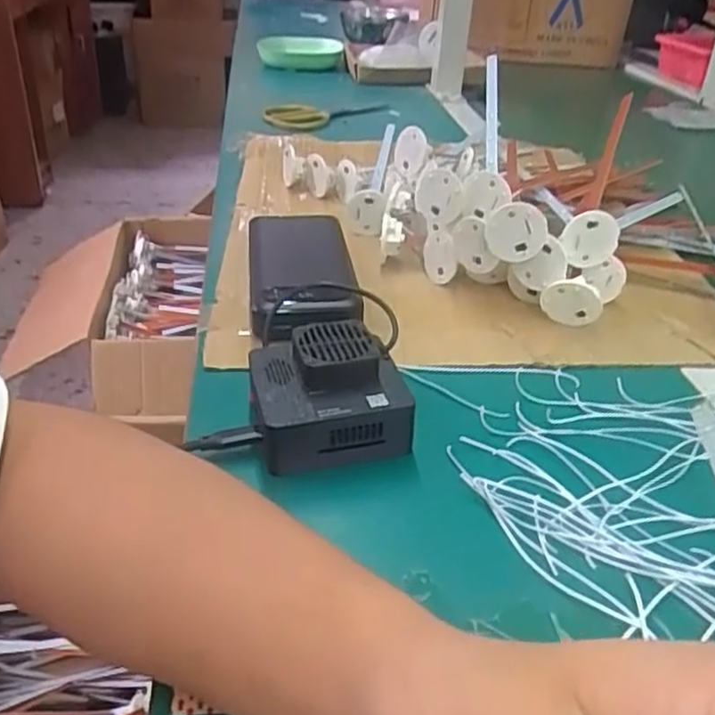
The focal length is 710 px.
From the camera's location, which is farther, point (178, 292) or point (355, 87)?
point (178, 292)

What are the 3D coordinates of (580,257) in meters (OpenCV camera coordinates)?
(0.151, -0.068, 0.480)

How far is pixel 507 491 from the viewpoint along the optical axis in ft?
1.11

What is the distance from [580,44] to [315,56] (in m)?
0.65

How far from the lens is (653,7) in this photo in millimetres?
1645

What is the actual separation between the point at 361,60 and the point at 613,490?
1.08 metres

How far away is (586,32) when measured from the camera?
1.55m

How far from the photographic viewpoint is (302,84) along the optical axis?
126.6 centimetres

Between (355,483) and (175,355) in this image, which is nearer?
(355,483)

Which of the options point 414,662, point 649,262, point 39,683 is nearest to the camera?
point 414,662

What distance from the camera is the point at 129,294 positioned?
140.7cm

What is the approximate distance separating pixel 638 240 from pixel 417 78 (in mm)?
698

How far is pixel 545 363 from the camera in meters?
0.44

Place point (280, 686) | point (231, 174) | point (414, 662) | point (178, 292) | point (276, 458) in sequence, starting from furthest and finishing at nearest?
point (178, 292)
point (231, 174)
point (276, 458)
point (280, 686)
point (414, 662)

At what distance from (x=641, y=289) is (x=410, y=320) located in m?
0.18

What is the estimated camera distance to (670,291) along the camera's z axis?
534mm

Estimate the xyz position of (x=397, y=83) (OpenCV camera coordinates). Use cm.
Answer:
(6.7, -45.9, 118.0)

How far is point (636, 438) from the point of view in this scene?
37.6cm

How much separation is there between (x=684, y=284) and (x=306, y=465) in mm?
353

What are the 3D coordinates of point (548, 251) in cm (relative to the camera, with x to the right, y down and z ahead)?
(12.6, -7.0, 46.7)

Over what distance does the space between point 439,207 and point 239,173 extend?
308mm

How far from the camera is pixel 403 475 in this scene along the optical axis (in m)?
0.36
